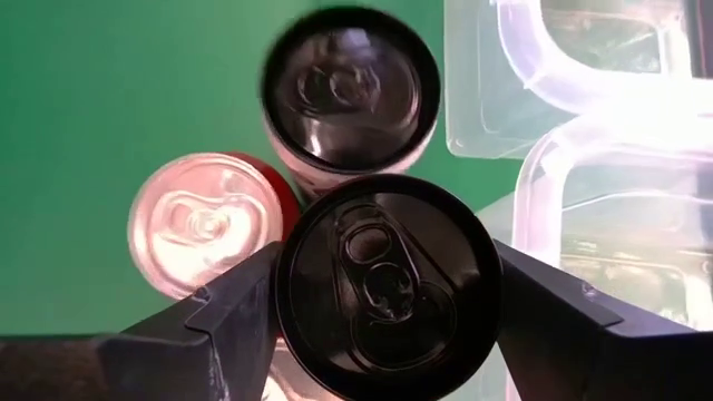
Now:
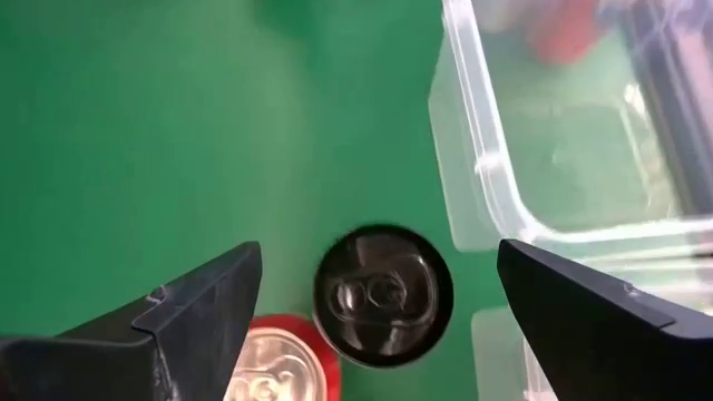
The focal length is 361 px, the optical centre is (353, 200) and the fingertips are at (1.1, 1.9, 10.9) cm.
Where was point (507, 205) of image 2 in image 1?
[525, 39]
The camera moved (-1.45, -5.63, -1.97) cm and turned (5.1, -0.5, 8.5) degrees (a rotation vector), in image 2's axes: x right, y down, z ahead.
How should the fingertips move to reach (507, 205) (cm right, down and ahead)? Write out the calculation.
Match in image 1: (525, 39)
Lens distortion: small
With the camera's turn undone = (525, 39) rotated by (-5.1, 0.5, -8.5) degrees = (500, 53)
Disparity in y = 53 − 205 = -152 px
Pixels from centre = 53 − 200 = -147 px
Depth = (focal length × move down − pixels from centre × move ahead) ÷ disparity = (361 × (-5.63) − (-147) × (-1.97)) ÷ (-152) = (-2032.43 − 289.59) ÷ (-152) = -2322.02 ÷ (-152) = 15.3 cm
Right of the camera = (x − centre x) × depth ÷ focal length = (507 − 353) × 15.3 ÷ 361 = 6.5 cm
Down from the camera = (y − centre y) × depth ÷ focal length = (205 − 200) × 15.3 ÷ 361 = 0.2 cm
From the fingertips = (right, down, depth) − fingertips = (6.5, 0.2, 15.3) − (1.1, 1.9, 10.9) = (5.4, -1.7, 4.4) cm
Is that point where the fingertips would close? no
